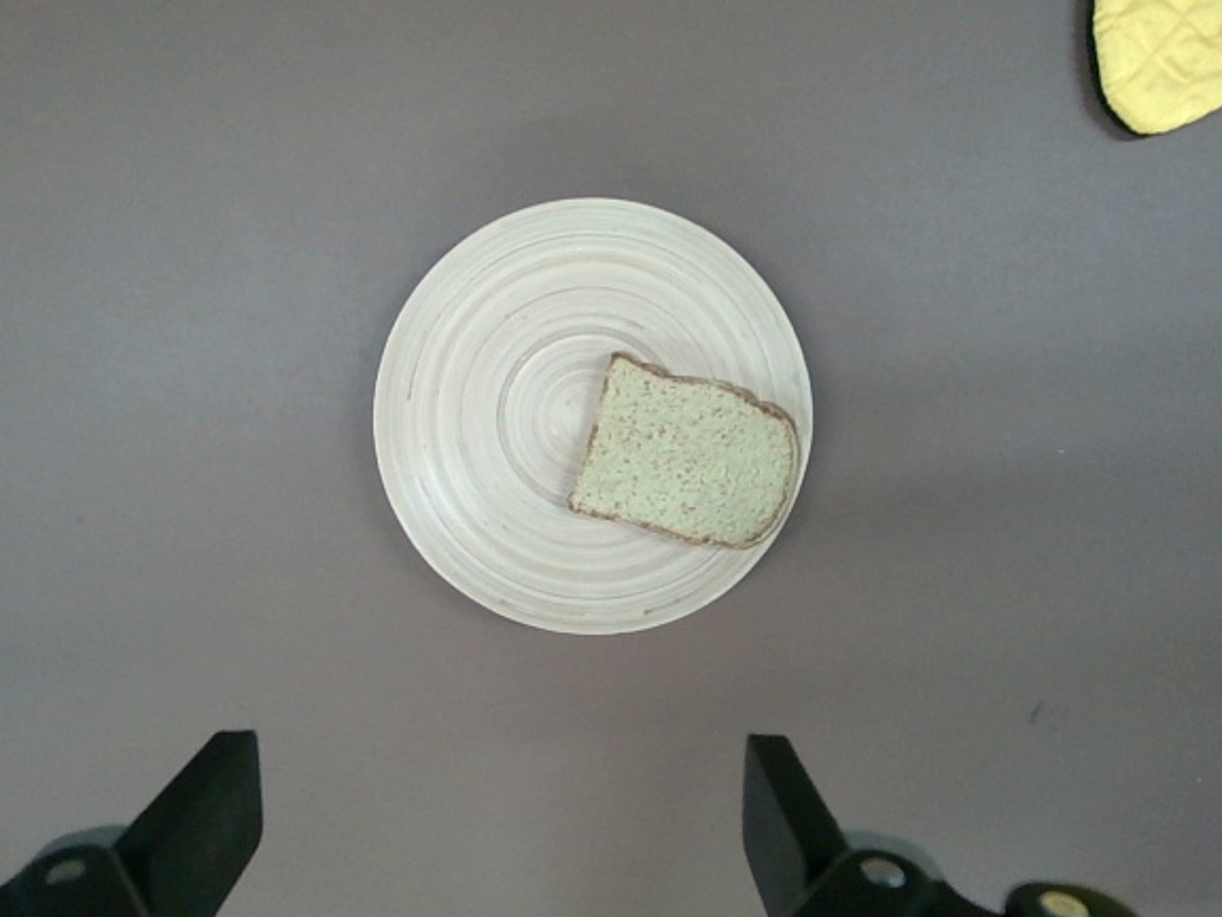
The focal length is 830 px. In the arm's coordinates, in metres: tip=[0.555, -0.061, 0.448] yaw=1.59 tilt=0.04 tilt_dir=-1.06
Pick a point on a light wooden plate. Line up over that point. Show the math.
Light wooden plate: at (484, 419)
Going straight down, the gripper lands at: (563, 491)
Offset right in the image ≈ -0.055 m
Offset up in the image ≈ 0.055 m
Image right, in the arm's axes = (cos(yaw), sin(yaw)) = (cos(1.59), sin(1.59)) = (-0.019, 1.000)
Image up, in the arm's axes = (-sin(yaw), cos(yaw)) = (-1.000, -0.019)
Move = offset right · image right + offset up · image up = -0.055 · (-0.019, 1.000) + 0.055 · (-1.000, -0.019) = (-0.054, -0.056) m
New position = tip + move = (0.555, -0.061) + (-0.054, -0.056) = (0.501, -0.117) m
Length of the move = √((-0.054)² + (-0.056)²) = 0.078 m
Lined up before the move (within 0.02 m)? 0.078 ≥ 0.02, so no
